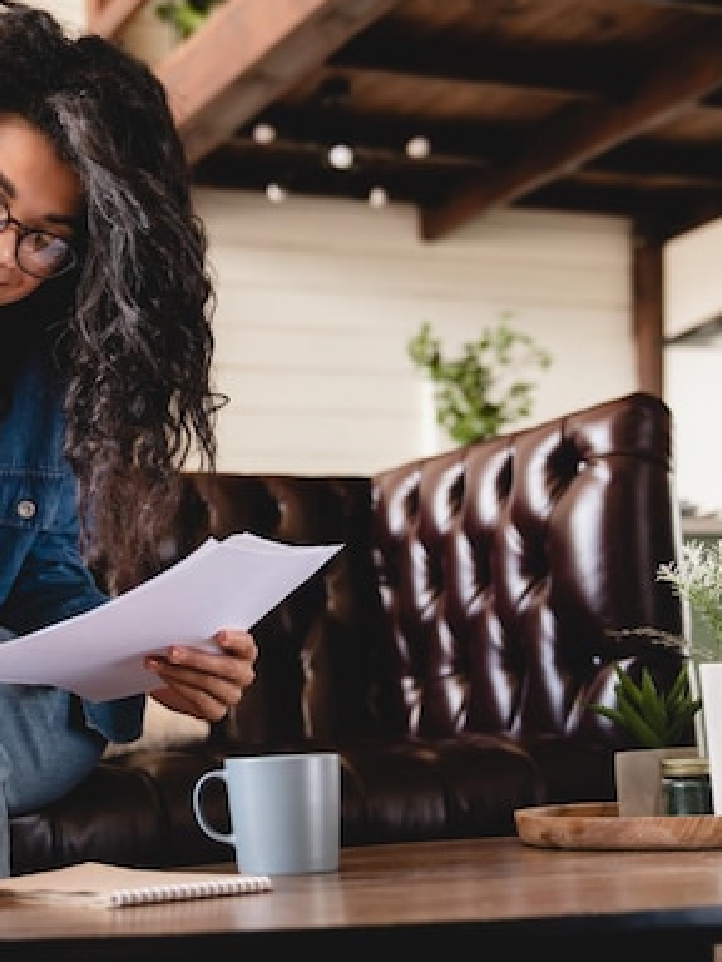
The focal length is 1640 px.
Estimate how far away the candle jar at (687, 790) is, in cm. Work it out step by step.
Opposite edges: (687, 757), (687, 816)
Real size ≈ 5.6 cm
Apparent size = 816 - 757 = 59 px
Distance from the camera = focal length × real size / apparent size = 1640 × 5.6 / 59 = 155.7 cm
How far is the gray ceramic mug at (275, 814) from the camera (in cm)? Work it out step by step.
Opposite edges: (193, 814), (341, 814)
Real size ≈ 11.3 cm
Apparent size = 341 - 193 = 148 px
Distance from the camera = focal length × real size / apparent size = 1640 × 11.3 / 148 = 125.2 cm
